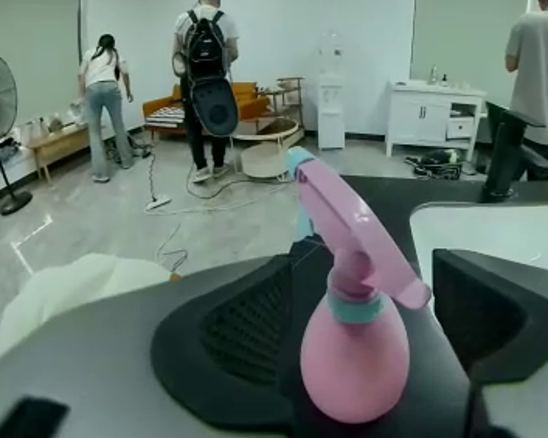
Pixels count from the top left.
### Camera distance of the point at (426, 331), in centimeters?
21.8 centimeters

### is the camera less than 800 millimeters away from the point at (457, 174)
No

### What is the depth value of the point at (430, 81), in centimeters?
187.7 centimeters

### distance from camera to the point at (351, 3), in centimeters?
174.8 centimeters

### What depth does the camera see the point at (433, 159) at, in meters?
1.708 meters

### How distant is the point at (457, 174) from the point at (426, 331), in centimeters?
202.8 centimeters

